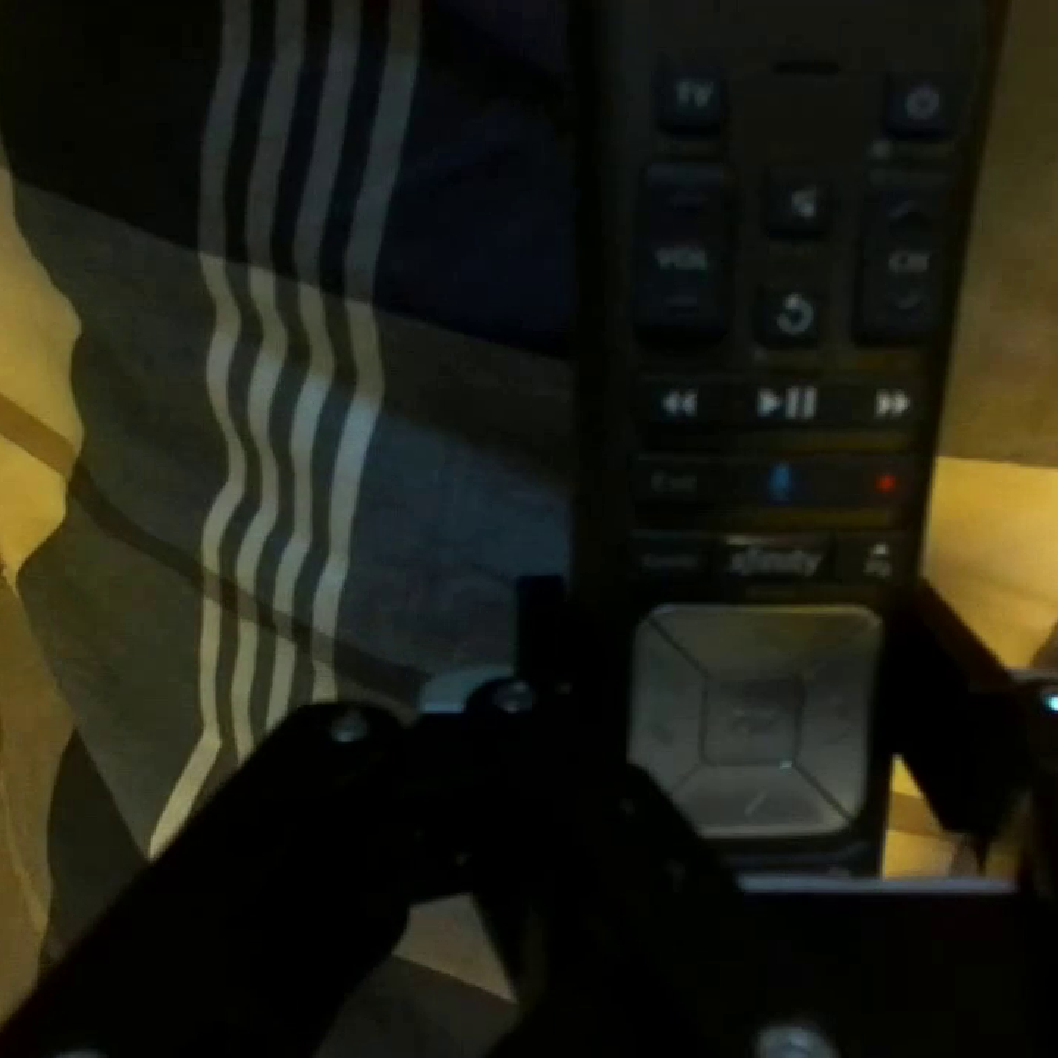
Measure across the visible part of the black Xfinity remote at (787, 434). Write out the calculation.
Physical size ~ 4.4 cm
Endpoints: (583, 433), (936, 435)
Apparent size = sqrt((936 - 583)**2 + (435 - 433)**2) = 353 px
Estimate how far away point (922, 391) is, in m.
0.132
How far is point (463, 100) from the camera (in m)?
0.179
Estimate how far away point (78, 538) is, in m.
0.266
